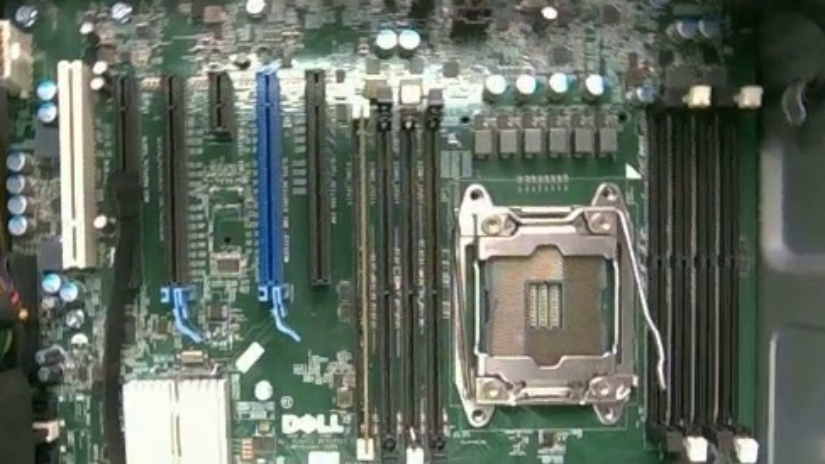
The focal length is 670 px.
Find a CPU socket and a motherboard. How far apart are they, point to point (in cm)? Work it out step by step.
CPU socket: at (544, 309), depth ≈ 28.5 cm
Motherboard: at (451, 215), depth ≈ 28.6 cm
Offset in the image plane ≈ 5.6 cm
Depth offset = 28.6 − 28.5 = 0.1 cm
Distance = √(offset in the image plane² + depth offset²) = √(5.6² + 0.1²) = 5.6 cm
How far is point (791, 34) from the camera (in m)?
0.262
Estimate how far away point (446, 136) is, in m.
0.286
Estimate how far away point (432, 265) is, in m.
0.284
